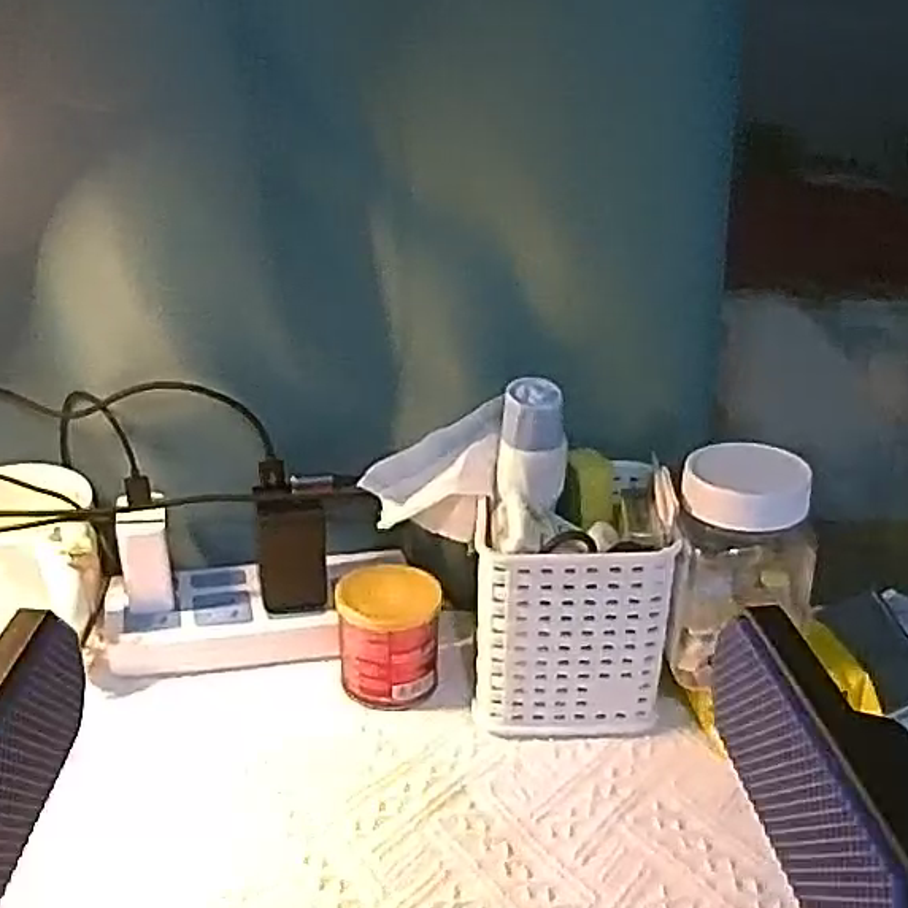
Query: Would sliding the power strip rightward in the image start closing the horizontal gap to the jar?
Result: yes
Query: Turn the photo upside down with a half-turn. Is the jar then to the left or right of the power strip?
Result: left
